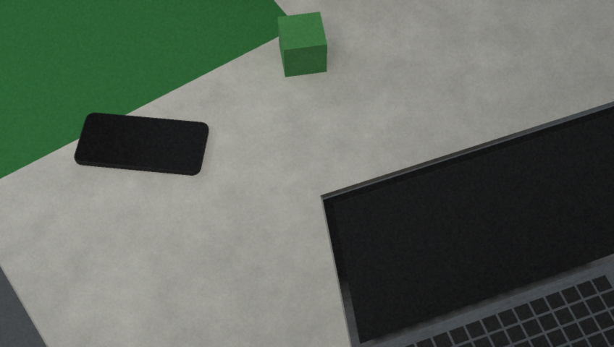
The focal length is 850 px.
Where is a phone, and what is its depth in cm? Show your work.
Location: (142, 144)
Edges: (80, 137), (204, 149)
Apparent span = √((204 - 80)² + (149 - 137)²) = 125 px
Real span ≈ 15.4 cm
Distance = focal length × real span / apparent span = 850 × 15.4 / 125 = 104.7 cm
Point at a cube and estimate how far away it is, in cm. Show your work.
Location: (303, 44)
Edges: (299, 14), (307, 74)
Apparent span = √((307 - 299)² + (74 - 14)²) = 61 px
Real span ≈ 7.6 cm
Distance = focal length × real span / apparent span = 850 × 7.6 / 61 = 105.9 cm
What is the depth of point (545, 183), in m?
0.858
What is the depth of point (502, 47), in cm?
111.3
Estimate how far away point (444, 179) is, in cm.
81.8
